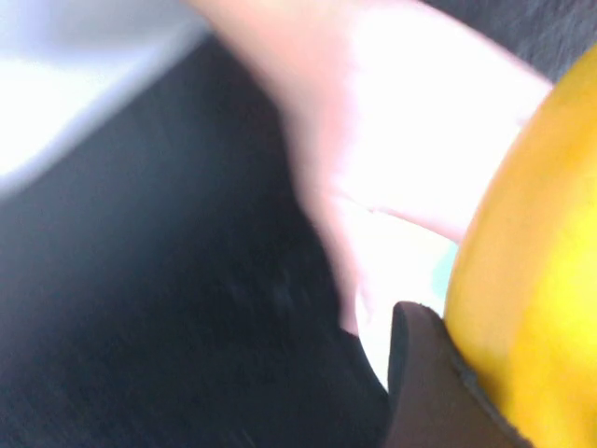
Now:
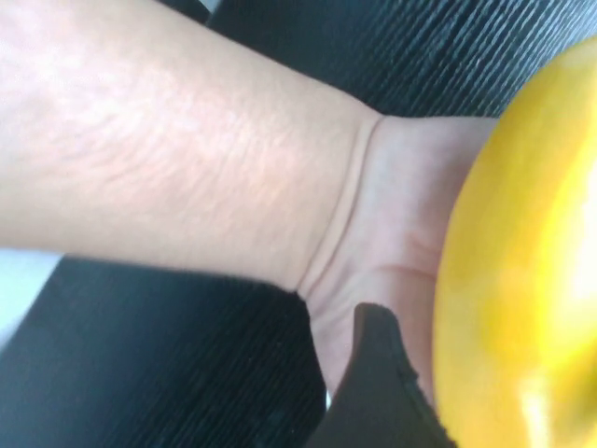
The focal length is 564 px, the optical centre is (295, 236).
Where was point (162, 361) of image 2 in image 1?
[227, 191]
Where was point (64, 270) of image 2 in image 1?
[169, 89]
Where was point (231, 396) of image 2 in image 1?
[276, 236]
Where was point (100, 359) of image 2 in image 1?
[173, 173]
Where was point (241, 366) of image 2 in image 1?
[292, 215]
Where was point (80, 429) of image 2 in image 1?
[135, 226]
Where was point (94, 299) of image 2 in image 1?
[186, 121]
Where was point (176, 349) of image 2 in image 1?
[242, 184]
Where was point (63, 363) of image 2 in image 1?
[140, 167]
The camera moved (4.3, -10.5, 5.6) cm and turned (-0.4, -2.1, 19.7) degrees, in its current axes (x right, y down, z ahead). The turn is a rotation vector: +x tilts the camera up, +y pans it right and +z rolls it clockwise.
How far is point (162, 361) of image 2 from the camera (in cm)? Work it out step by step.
Match in image 1: (227, 191)
Lens distortion: small
Corrected for the turn = (227, 191) rotated by (0.4, 2.1, -19.7) degrees = (236, 209)
Disparity in y = 209 − 361 = -152 px
Pixels from centre = 209 − 236 = -27 px
Depth = (focal length × move down − pixels from centre × move ahead) ÷ disparity = (564 × (-10.5) − (-27) × 5.6) ÷ (-152) = (-5922 − (-151.2)) ÷ (-152) = -5770.8 ÷ (-152) = 38.0 cm
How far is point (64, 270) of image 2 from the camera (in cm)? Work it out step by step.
Match in image 1: (169, 89)
Lens distortion: small
Corrected for the turn = (169, 89) rotated by (0.4, 2.1, -19.7) degrees = (148, 133)
Disparity in y = 133 − 270 = -137 px
Pixels from centre = 133 − 236 = -103 px
Depth = (focal length × move down − pixels from centre × move ahead) ÷ disparity = (564 × (-10.5) − (-103) × 5.6) ÷ (-137) = (-5922 − (-576.8)) ÷ (-137) = -5345.2 ÷ (-137) = 39.0 cm
